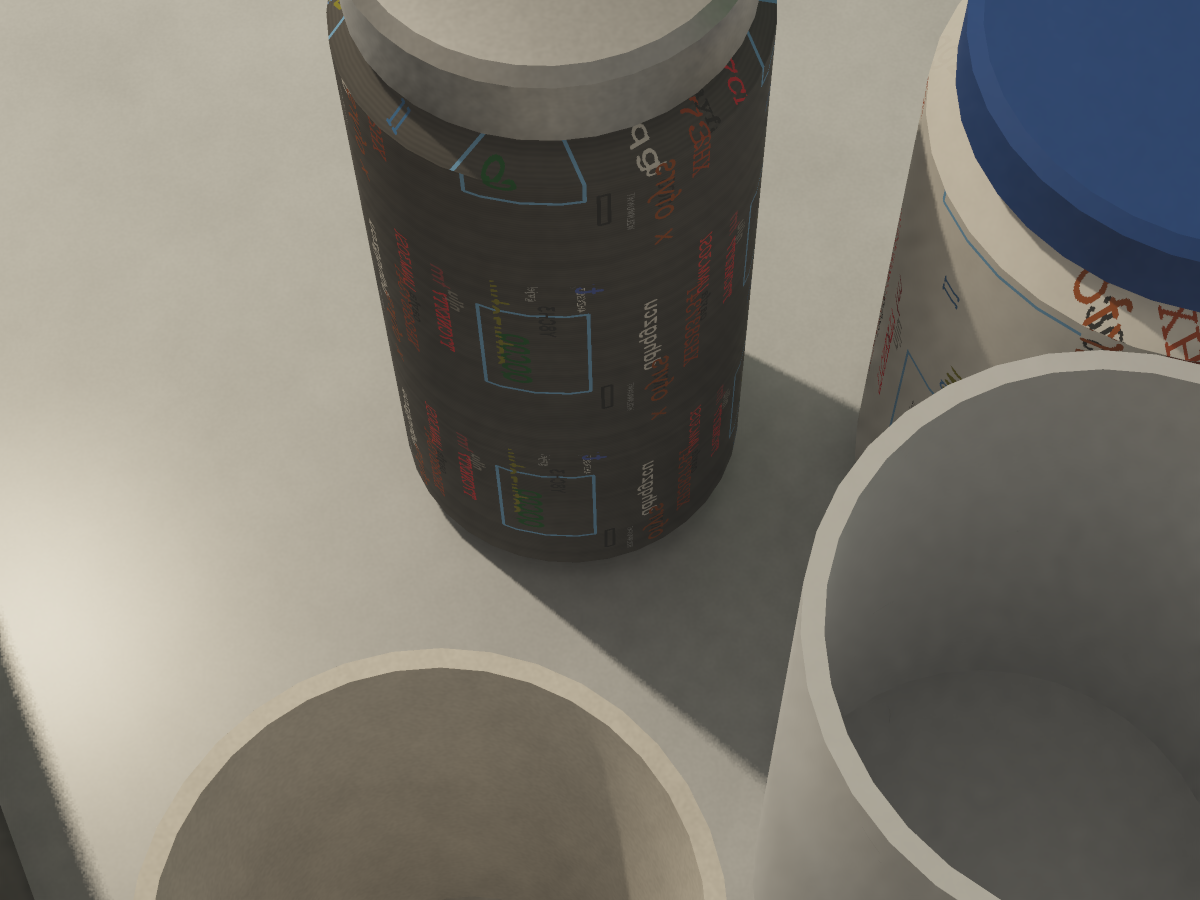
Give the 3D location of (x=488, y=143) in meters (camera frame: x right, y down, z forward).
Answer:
(-0.015, -0.041, 0.274)

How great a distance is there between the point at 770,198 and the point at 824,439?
0.189 feet

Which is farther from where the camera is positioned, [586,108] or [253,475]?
[253,475]

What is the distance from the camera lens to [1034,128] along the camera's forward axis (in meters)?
0.271

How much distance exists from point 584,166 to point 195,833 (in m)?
0.107

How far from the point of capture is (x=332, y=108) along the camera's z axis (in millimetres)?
438

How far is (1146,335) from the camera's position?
27.7 cm

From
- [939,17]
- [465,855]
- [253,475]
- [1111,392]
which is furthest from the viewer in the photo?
[939,17]

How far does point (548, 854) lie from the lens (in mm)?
332

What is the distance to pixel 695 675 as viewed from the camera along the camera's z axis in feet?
1.232

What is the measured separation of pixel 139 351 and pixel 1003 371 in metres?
0.199

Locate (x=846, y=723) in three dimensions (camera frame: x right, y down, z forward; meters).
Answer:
(0.044, 0.049, 0.367)

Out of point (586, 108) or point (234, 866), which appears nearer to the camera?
point (586, 108)

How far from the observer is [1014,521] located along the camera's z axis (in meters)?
0.316

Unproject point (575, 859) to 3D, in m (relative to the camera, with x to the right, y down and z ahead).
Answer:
(-0.004, 0.065, 0.327)

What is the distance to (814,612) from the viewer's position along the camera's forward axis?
26.0 cm

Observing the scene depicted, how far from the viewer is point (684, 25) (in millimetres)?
262

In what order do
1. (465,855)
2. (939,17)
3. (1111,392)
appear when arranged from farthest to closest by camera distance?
(939,17) > (465,855) > (1111,392)

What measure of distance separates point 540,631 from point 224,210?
0.116 metres

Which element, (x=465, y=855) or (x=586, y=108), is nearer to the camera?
(x=586, y=108)

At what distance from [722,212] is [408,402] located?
84mm

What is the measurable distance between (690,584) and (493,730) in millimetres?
87

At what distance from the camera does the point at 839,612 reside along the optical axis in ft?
1.003
